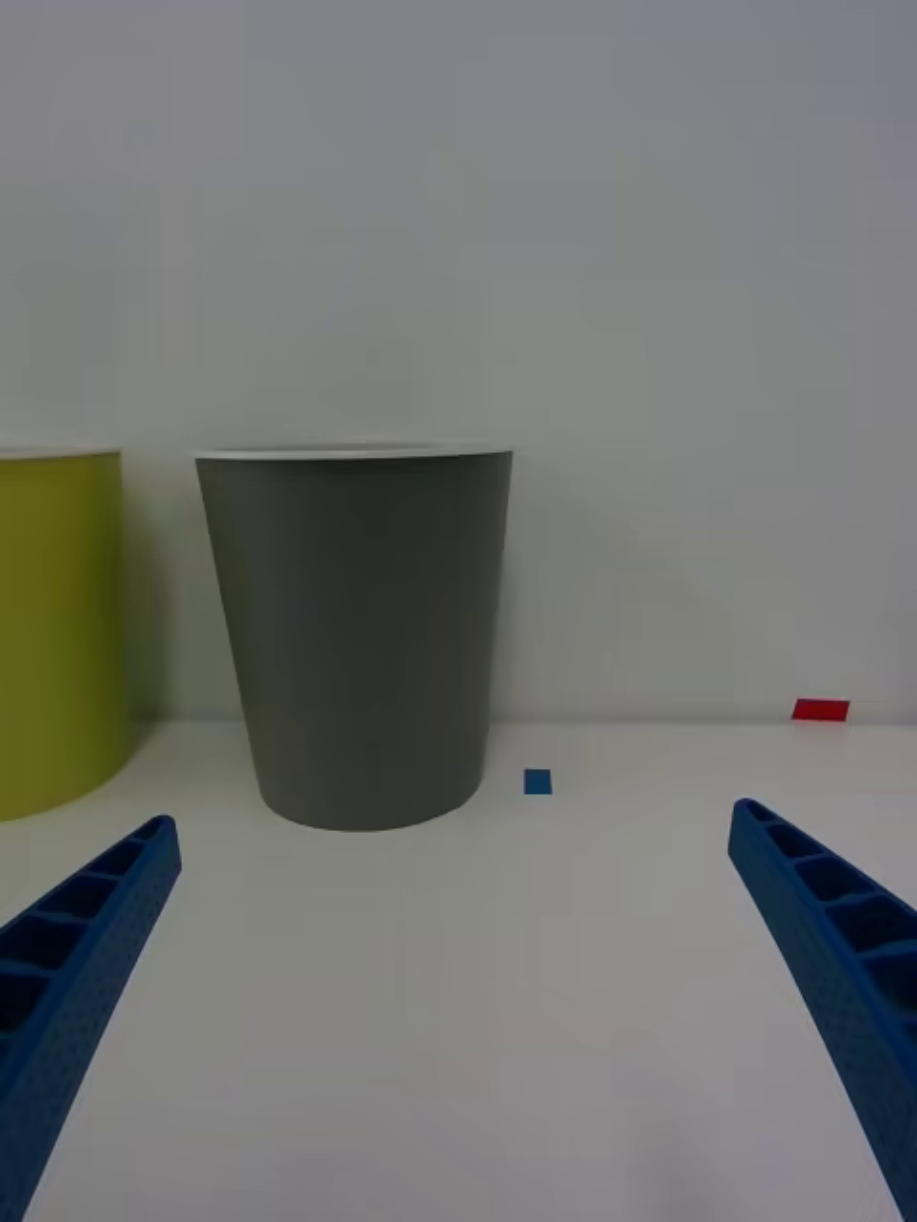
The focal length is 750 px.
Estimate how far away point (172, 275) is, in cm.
53.4
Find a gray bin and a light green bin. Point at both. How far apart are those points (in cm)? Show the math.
Gray bin: pixel (362, 640), depth ≈ 41.5 cm
Light green bin: pixel (58, 631), depth ≈ 46.2 cm
Offset in the image plane ≈ 19.5 cm
Depth offset = 46.2 − 41.5 = 4.7 cm
Distance = √(offset in the image plane² + depth offset²) = √(19.5² + 4.7²) = 20.1 cm
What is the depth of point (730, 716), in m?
0.617
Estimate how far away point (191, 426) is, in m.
0.567
